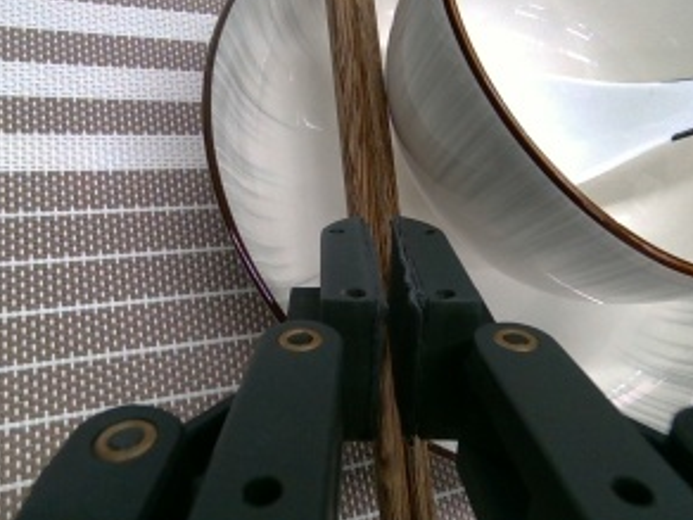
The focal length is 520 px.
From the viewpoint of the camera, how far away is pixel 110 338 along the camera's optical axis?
4.93 inches

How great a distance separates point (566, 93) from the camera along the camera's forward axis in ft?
0.495

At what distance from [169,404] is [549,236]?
9.5 centimetres

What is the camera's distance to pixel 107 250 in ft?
0.432

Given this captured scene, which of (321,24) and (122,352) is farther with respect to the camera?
(321,24)

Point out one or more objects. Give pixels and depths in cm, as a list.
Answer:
- chopstick (364, 165): 11.6 cm

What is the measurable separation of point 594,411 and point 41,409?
0.374ft

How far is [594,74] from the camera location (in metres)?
0.157

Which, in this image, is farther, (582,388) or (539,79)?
(539,79)

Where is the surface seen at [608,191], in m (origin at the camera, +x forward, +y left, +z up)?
(0.150, -0.076, 0.020)

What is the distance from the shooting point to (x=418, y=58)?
0.107 m

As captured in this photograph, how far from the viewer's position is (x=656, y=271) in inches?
3.83

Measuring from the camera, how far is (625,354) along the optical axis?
0.164 meters

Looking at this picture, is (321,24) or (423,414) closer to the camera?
(423,414)

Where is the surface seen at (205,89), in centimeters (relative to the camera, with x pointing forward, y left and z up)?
(12.1, 3.3, 4.0)

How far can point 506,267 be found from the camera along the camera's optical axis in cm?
12.1

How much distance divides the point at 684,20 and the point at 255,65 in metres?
0.125

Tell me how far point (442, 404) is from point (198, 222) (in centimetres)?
8.8
